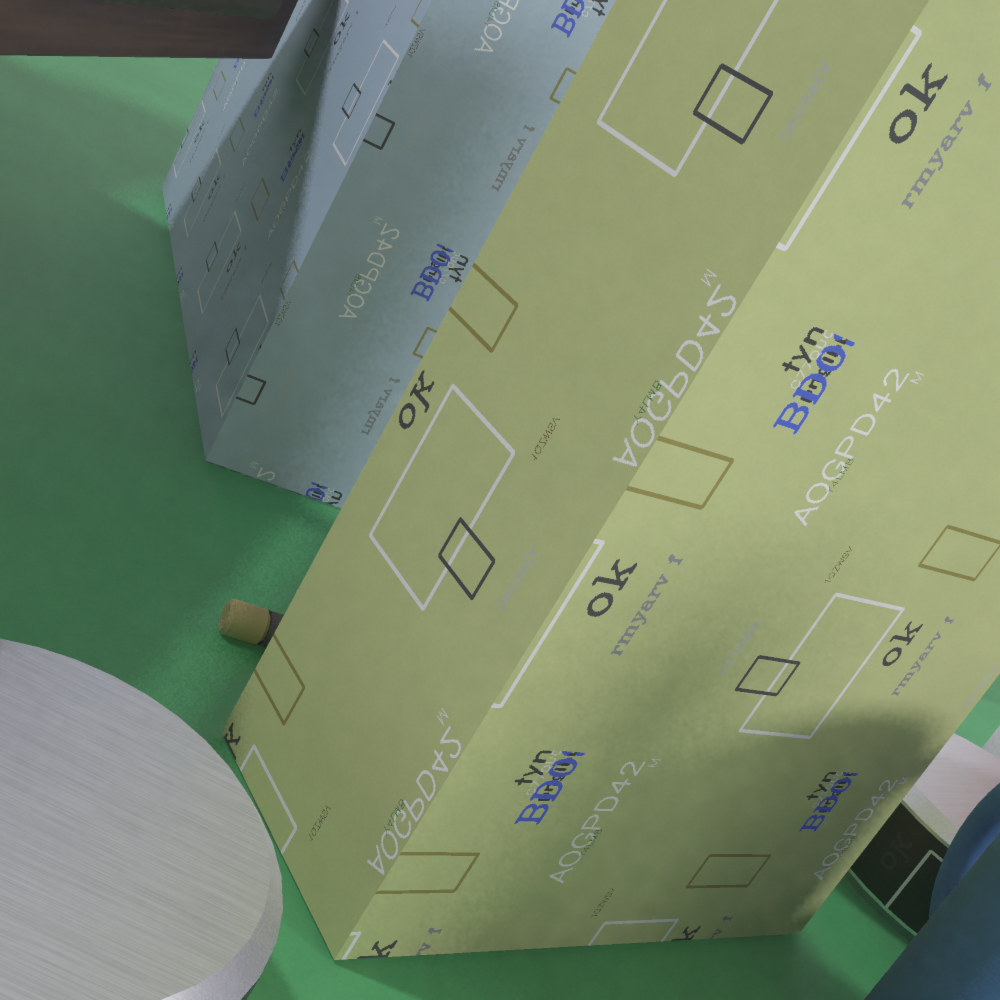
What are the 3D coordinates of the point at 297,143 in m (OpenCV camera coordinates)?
(-0.066, -0.116, 0.441)

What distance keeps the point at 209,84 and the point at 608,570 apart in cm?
47.6

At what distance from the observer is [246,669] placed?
32.4 cm

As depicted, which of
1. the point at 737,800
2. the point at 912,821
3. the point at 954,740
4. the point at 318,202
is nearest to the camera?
the point at 737,800

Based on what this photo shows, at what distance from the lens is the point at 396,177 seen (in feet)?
1.259

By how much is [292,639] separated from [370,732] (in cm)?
3.5

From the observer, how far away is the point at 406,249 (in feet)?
1.296

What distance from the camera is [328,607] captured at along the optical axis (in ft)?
0.898

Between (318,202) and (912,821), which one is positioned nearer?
(912,821)

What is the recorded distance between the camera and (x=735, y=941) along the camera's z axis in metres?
0.330

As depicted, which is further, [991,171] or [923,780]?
[923,780]

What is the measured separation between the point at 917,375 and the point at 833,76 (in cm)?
6.0

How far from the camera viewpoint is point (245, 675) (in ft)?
1.056

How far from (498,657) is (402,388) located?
19.6cm

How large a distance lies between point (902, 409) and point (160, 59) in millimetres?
807

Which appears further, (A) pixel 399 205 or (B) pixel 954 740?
(B) pixel 954 740

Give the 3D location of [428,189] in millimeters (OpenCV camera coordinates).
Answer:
(-20, -89, 388)

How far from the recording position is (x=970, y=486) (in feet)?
0.874

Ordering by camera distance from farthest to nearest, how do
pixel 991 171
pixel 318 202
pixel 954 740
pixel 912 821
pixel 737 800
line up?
1. pixel 954 740
2. pixel 318 202
3. pixel 912 821
4. pixel 737 800
5. pixel 991 171

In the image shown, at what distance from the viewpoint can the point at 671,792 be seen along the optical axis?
0.277 metres

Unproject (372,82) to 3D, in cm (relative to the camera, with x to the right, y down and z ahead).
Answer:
(-3.6, -11.9, 38.7)

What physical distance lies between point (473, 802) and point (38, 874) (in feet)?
0.274

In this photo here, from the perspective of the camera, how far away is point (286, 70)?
493mm
